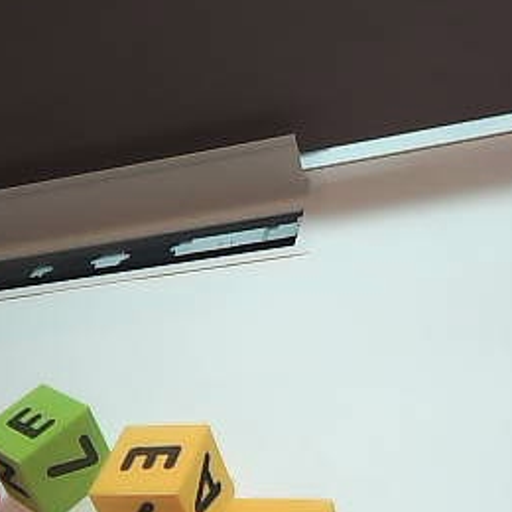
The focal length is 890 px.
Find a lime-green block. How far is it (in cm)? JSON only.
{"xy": [46, 448], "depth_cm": 49.8}
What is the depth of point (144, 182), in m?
0.805
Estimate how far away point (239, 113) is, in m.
0.789
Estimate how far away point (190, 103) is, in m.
0.790
